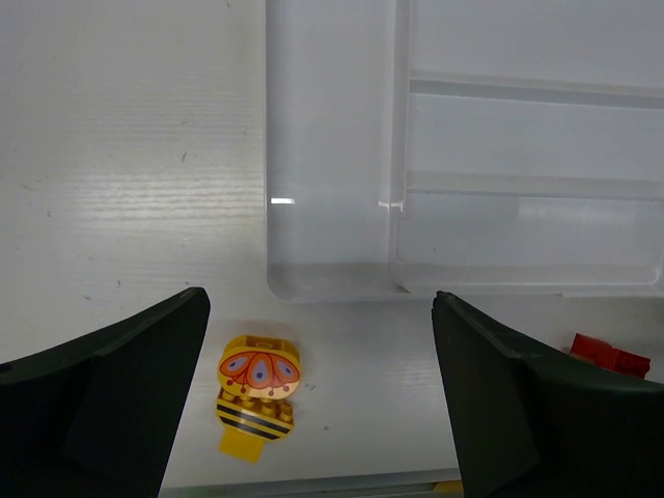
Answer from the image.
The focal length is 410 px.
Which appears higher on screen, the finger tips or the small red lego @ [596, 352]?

In the shot, the finger tips appear higher than the small red lego @ [596, 352].

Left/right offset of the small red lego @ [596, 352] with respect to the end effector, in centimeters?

Estimate: 23.3 centimetres right.

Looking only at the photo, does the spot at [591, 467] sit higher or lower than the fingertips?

The spot at [591, 467] is lower in the photo.

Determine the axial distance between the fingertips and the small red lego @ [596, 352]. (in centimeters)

Around 7.5 centimetres to go.

